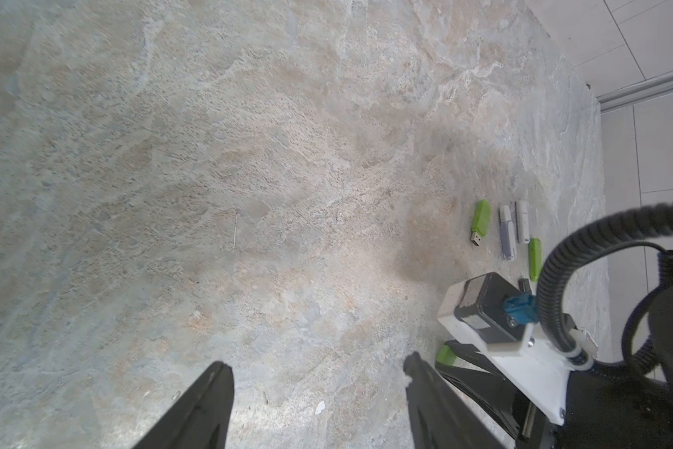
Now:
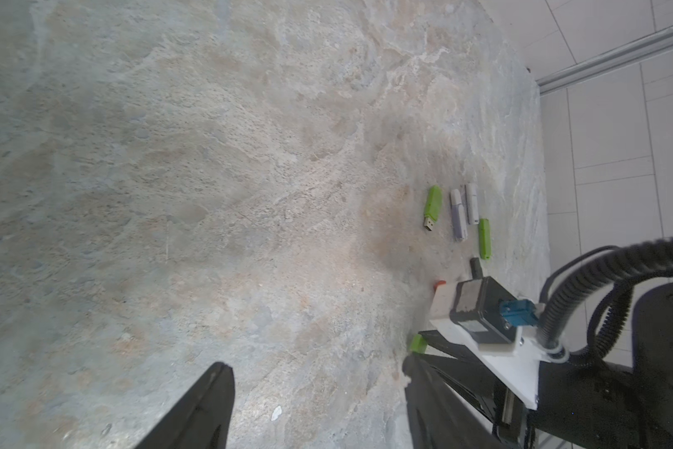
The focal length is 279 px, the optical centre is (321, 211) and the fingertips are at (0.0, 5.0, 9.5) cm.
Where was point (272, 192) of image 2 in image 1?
[326, 195]
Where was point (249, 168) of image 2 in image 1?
[307, 171]
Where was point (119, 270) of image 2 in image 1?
[195, 254]
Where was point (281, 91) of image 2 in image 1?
[339, 101]
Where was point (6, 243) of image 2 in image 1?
[113, 221]
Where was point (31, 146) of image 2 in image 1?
[136, 141]
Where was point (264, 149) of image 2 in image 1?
[321, 154]
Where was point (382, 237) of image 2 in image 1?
[427, 248]
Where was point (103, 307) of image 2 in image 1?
[181, 285]
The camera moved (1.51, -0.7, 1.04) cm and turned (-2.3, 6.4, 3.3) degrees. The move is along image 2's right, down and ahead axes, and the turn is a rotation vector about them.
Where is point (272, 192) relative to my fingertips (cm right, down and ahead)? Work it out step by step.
Match in image 1: (326, 195)
Lens distortion: small
With the camera's turn undone = (326, 195) rotated by (2.3, -6.4, -3.3) degrees = (293, 184)
Parallax in x = 293 - 272 = 21 px
Pixels from centre = 293 - 321 = -28 px
Depth = (focal length * move right - pixels from centre * move ahead) / parallax = (279 * 1.51 - (-28) * 1.04) / 21 = (421.29 - (-29.12)) / 21 = 450.41 / 21 = 21.4 cm
Right of the camera ~ -3.8 cm
Down from the camera ~ -1.3 cm
Offset = (right, down, depth) - fingertips = (-3.8, -1.3, 21.4) - (0.0, 5.0, 9.5) = (-3.8, -6.3, 11.9) cm
Would the fingertips close on that exact spot? no
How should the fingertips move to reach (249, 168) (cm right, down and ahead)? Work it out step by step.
Match in image 1: (307, 171)
Lens distortion: small
With the camera's turn undone = (307, 171) rotated by (2.3, -6.4, -3.3) degrees = (273, 161)
Parallax in x = 273 - 249 = 24 px
Pixels from centre = 273 - 321 = -48 px
Depth = (focal length * move right - pixels from centre * move ahead) / parallax = (279 * 1.51 - (-48) * 1.04) / 24 = (421.29 - (-49.92)) / 24 = 471.21 / 24 = 19.6 cm
Right of the camera ~ -5.1 cm
Down from the camera ~ -2.8 cm
Offset = (right, down, depth) - fingertips = (-5.1, -2.8, 19.6) - (0.0, 5.0, 9.5) = (-5.1, -7.8, 10.1) cm
Would the fingertips close on that exact spot? no
